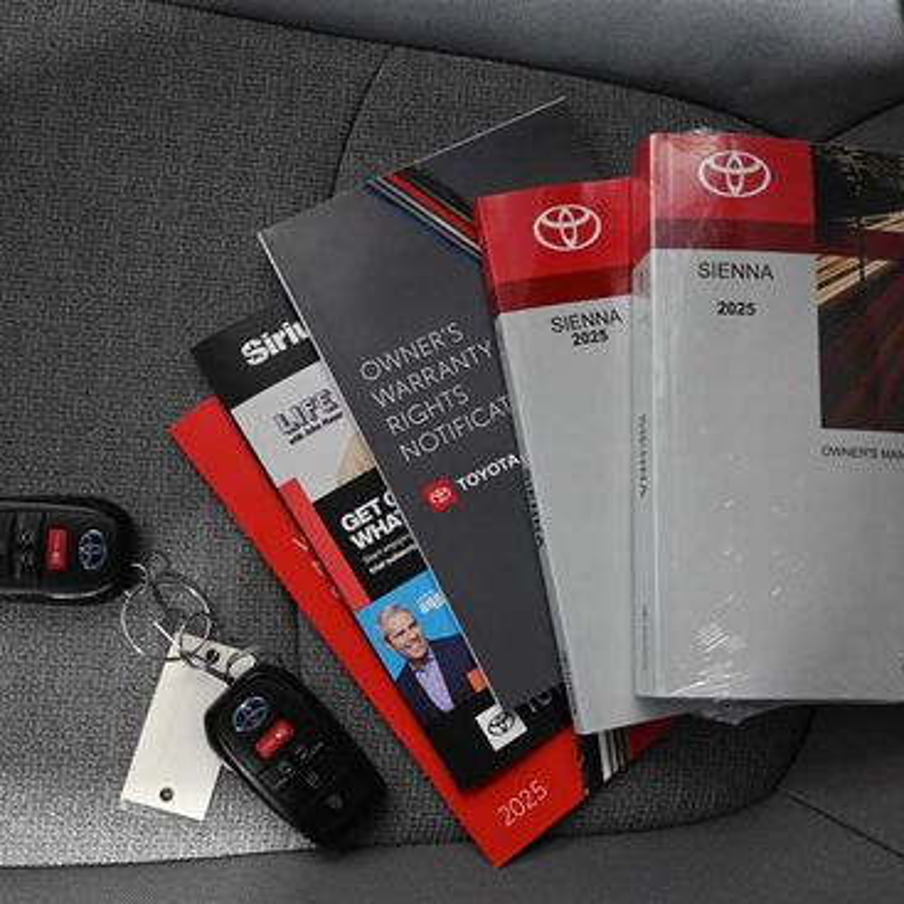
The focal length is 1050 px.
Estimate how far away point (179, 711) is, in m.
0.409
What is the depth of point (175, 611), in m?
0.405
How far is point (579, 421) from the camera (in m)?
0.416
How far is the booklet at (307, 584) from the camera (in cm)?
42.1
